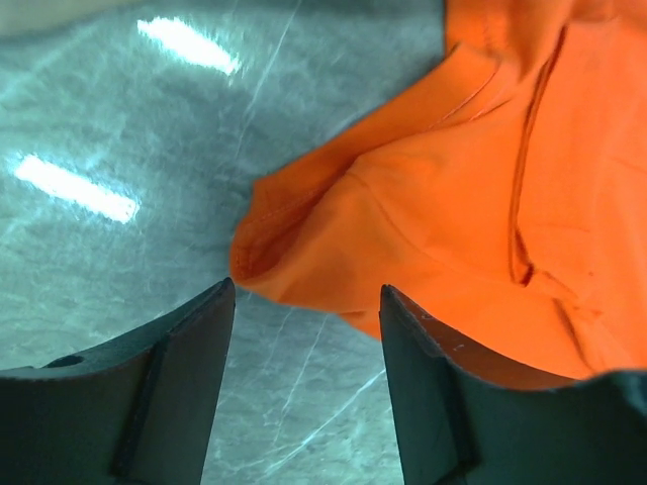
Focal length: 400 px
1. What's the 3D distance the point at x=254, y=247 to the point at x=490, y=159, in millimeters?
137
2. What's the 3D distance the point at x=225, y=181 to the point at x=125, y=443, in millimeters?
129
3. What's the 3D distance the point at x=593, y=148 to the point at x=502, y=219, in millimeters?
68
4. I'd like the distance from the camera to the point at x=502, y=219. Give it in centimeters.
23.1
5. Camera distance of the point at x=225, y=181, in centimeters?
18.1
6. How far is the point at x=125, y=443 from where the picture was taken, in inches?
2.7
